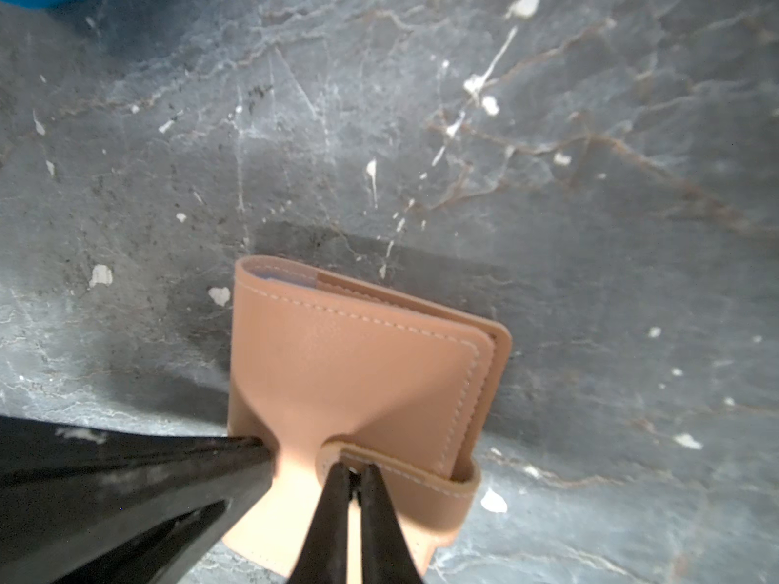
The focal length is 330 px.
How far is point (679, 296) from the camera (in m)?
0.081
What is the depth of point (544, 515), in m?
0.105
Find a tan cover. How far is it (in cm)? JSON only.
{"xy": [365, 371], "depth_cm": 8.7}
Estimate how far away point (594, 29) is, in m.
0.072
